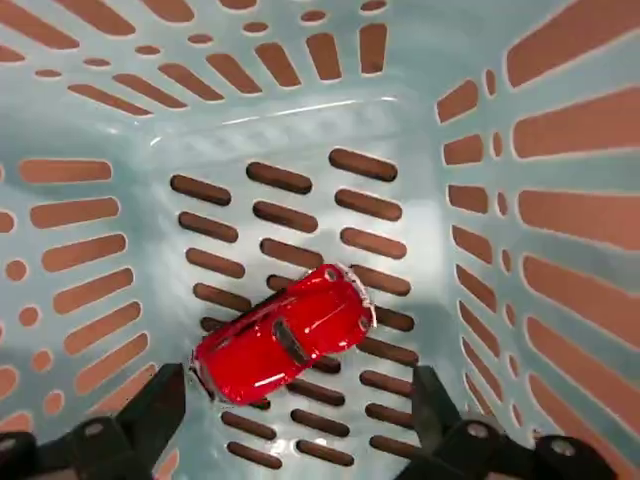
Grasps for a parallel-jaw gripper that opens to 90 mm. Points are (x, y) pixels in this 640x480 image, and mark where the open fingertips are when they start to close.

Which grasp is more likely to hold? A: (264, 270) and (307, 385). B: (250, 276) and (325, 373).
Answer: B

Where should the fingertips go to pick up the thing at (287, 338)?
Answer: [[241, 280], [315, 381]]

